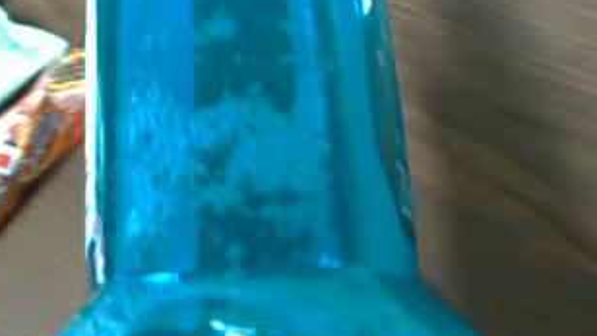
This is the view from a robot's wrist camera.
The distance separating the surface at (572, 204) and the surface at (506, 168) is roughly 2.8 cm.
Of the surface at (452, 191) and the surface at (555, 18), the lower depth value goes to the surface at (452, 191).
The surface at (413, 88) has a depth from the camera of 28.7 cm.
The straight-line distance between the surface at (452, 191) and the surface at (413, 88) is 5.3 cm.
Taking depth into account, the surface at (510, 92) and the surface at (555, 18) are 5.2 cm apart.
